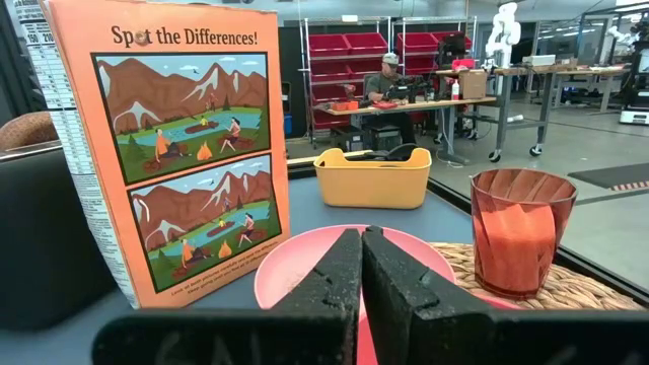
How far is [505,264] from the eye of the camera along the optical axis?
1.007 ft

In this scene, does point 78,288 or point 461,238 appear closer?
point 78,288

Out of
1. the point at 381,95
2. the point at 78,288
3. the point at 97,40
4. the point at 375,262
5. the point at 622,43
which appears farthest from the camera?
the point at 622,43

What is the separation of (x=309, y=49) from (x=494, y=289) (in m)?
4.112

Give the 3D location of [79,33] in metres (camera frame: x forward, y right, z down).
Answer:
(0.235, -0.179, -0.110)

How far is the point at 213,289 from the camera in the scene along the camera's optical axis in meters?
0.370

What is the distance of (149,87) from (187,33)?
0.193 feet

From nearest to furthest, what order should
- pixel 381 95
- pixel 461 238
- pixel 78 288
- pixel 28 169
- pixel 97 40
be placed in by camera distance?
pixel 97 40, pixel 28 169, pixel 78 288, pixel 461 238, pixel 381 95

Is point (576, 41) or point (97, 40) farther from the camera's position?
point (576, 41)

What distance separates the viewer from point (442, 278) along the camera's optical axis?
0.069 m

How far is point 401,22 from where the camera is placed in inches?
177.25

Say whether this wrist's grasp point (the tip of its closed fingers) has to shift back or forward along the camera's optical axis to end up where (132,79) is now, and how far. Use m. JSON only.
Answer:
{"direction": "forward", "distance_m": 0.154}

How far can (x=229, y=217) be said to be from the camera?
365 millimetres

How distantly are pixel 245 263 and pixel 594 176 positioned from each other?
11.547 ft

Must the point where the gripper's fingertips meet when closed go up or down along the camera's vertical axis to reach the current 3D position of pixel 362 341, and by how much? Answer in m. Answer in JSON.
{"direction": "down", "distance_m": 0.081}

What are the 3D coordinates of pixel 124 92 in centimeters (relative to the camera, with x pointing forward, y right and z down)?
(26.2, -16.3, -7.4)

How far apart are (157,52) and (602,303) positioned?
18.23 inches

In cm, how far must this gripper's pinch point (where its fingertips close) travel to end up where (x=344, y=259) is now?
3.1

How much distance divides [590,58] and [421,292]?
20.676 feet

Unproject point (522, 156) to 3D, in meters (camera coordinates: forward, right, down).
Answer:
(3.502, 2.137, -0.304)

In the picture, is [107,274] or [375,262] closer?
[375,262]

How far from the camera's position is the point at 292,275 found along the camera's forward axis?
35.5cm

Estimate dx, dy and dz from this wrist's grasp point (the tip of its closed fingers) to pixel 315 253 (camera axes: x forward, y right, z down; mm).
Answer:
(280, -22, 64)

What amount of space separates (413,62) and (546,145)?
199.5 cm

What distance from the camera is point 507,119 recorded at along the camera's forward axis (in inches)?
134.62

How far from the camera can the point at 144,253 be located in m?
0.306

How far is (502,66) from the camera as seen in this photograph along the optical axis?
3.184 m
